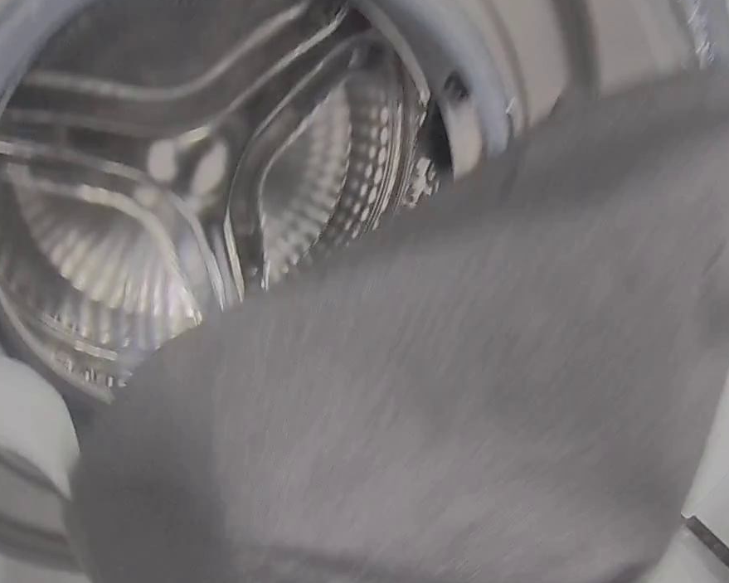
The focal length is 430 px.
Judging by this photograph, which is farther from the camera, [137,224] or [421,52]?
[137,224]

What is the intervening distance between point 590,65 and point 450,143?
0.100 meters

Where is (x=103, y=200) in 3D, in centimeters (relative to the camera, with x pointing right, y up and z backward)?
(-26.2, 10.3, -42.0)

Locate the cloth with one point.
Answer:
(412, 479)

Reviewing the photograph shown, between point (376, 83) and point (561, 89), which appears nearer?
point (561, 89)

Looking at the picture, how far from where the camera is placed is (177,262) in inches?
19.06

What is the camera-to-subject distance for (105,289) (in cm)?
45.6

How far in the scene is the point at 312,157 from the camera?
1.694ft

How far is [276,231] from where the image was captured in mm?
530

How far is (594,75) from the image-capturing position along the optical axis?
0.805 feet

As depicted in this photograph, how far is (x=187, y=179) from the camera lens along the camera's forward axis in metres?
0.445

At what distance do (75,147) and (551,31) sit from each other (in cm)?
40.6

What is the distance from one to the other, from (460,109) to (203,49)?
0.955ft

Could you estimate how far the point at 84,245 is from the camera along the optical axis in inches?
16.94

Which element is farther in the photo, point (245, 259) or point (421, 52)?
point (245, 259)

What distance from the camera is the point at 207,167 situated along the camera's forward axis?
17.57 inches

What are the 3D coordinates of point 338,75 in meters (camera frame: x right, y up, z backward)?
(-0.033, 0.245, -0.490)

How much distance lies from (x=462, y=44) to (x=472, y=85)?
2.2cm
